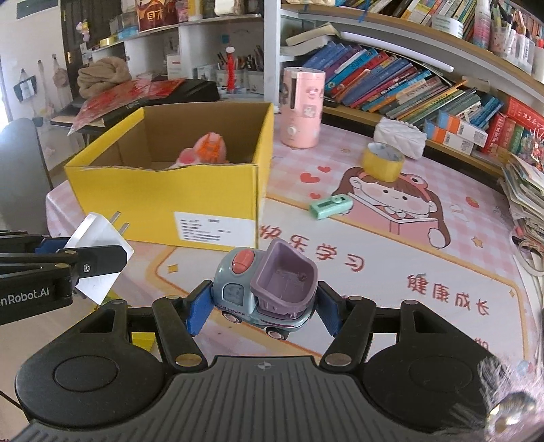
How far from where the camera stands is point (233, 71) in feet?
2.154

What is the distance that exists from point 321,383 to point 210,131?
16.62 inches

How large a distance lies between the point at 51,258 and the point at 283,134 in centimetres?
48.0

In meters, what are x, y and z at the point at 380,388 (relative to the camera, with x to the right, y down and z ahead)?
(0.026, 0.036, 0.044)

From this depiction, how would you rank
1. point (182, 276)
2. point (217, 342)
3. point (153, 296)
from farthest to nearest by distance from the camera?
point (182, 276) > point (153, 296) > point (217, 342)

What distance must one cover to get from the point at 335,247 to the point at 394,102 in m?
0.528

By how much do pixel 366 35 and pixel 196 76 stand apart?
2.136ft

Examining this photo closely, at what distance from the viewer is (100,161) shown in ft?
0.963

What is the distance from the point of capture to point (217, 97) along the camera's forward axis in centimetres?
77.9

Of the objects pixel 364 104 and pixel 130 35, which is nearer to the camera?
pixel 364 104

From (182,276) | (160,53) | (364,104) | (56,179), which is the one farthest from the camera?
(56,179)

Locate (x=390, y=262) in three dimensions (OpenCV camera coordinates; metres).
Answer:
(0.159, 0.046, 0.286)

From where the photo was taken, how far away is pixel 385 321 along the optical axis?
82 millimetres

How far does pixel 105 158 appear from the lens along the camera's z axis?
306mm

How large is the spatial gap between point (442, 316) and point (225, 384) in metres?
0.286

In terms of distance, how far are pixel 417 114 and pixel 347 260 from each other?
528 millimetres

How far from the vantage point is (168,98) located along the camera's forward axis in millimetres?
678

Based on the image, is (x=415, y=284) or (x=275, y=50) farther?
(x=275, y=50)

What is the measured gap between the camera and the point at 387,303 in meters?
0.243

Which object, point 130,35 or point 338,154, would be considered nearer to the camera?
point 338,154

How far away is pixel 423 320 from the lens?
0.239 ft

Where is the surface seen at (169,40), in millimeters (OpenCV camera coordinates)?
(-476, -943, 974)

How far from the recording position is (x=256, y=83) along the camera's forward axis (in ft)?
2.649
